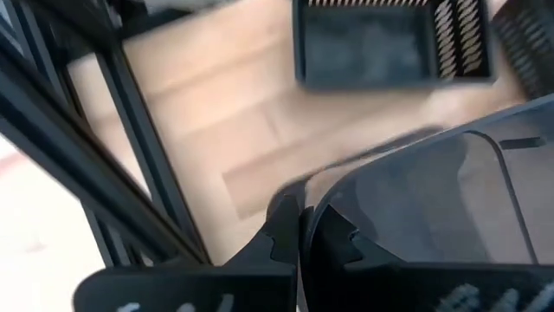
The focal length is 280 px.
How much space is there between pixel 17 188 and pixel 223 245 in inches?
7.28

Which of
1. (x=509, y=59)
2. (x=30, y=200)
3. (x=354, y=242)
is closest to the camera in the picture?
(x=354, y=242)

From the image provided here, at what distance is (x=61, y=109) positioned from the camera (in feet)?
0.411

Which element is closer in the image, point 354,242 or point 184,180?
point 354,242

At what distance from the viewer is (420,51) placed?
0.881 feet

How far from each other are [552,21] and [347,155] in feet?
0.630

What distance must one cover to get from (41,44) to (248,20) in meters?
0.177

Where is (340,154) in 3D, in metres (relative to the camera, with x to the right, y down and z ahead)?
(0.060, -0.003, 0.258)

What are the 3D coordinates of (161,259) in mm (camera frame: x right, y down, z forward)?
(-75, 68, 185)

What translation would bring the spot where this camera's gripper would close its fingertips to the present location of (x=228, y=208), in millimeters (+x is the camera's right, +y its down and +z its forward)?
(-51, 27, 141)

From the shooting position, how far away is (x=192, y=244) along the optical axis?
0.212 metres

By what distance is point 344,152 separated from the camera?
25.8cm

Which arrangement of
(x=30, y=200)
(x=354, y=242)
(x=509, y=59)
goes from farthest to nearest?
(x=509, y=59)
(x=30, y=200)
(x=354, y=242)

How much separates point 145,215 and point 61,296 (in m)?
0.150

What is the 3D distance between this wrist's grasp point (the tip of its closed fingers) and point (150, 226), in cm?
10.6

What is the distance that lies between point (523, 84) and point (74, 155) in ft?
1.181

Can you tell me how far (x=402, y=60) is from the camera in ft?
0.878

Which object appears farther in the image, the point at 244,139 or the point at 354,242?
the point at 244,139

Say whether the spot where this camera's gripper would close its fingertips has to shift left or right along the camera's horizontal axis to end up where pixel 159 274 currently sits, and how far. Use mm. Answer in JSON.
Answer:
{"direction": "left", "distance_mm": 25}

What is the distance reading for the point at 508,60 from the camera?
0.267 meters

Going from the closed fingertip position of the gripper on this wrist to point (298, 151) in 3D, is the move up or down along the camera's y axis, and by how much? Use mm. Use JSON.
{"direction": "up", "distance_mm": 24}

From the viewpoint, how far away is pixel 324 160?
257 millimetres

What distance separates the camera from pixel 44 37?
9.37 inches

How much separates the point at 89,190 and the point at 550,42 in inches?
13.69

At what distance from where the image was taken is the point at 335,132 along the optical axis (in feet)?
0.852

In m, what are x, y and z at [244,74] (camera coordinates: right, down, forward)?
(-0.028, -0.078, 0.261)
